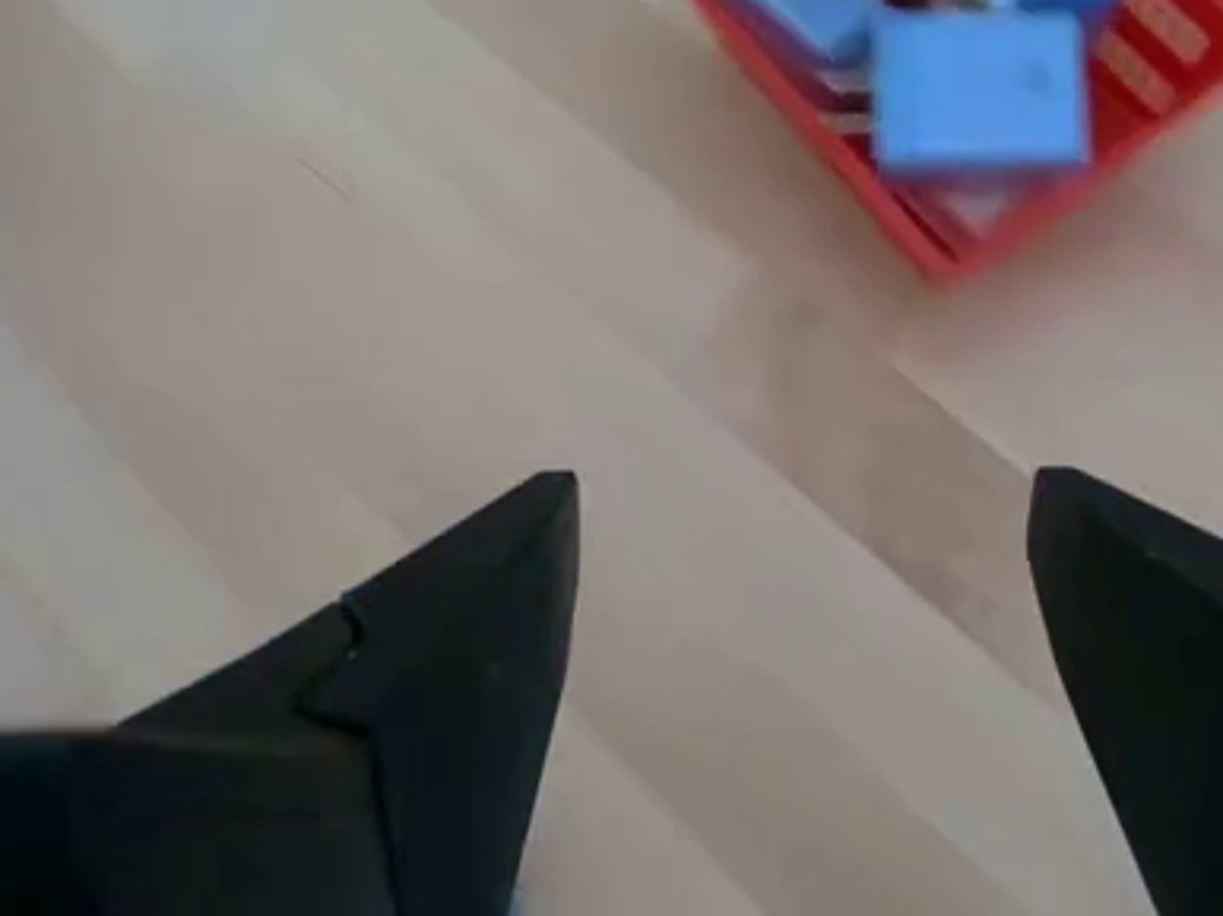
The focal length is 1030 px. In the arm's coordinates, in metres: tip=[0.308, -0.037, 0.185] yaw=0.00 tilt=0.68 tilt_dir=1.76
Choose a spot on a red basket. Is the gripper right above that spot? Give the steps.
Red basket: at (955, 7)
Going straight down, the gripper lands at: (862, 615)
Gap right in the image ≈ 0.035 m
Gap up in the image ≈ 0.170 m
Image right, in the arm's axes = (cos(yaw), sin(yaw)) = (cos(0.00), sin(0.00)) = (1.000, 0.000)
Image up, in the arm's axes = (-sin(yaw), cos(yaw)) = (0.000, 1.000)
Move = gap right * image right + gap up * image up = 0.035 * (1.000, 0.000) + 0.170 * (0.000, 1.000) = (0.035, 0.170) m
New position = tip + move = (0.308, -0.037) + (0.035, 0.170) = (0.343, 0.133) m
Length of the move = sqrt(0.035^2 + 0.170^2) = 0.174 m
Lined up (within 0.02 m)? 0.174 >= 0.02, so no
